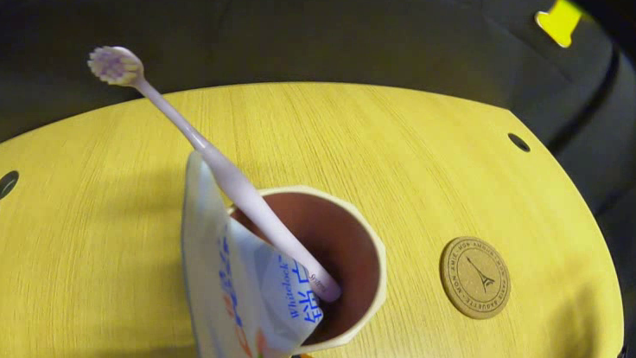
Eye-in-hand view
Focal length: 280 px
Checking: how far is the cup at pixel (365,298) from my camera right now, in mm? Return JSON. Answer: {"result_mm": 106}
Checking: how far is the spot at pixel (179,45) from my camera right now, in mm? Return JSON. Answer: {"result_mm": 264}
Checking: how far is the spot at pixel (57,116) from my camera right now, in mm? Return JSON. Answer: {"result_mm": 268}
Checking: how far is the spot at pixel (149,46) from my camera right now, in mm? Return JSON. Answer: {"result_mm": 246}
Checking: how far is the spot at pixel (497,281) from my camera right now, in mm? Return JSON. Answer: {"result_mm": 223}
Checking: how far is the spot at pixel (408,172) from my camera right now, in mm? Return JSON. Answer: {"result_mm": 301}
